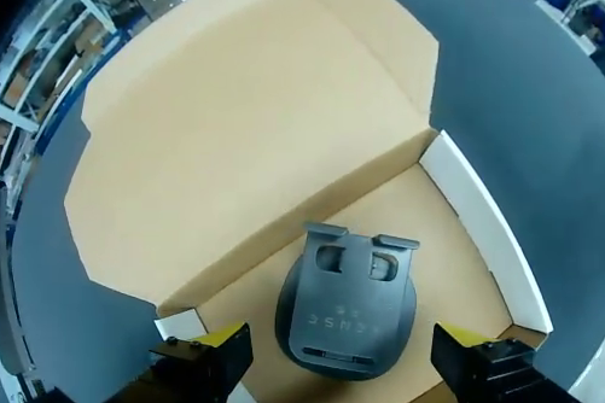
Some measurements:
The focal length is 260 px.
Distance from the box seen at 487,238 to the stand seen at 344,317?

10.3 cm

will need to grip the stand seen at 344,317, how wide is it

8.8 cm

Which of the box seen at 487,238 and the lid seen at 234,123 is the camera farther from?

The box

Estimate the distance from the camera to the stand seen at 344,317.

14.0 cm

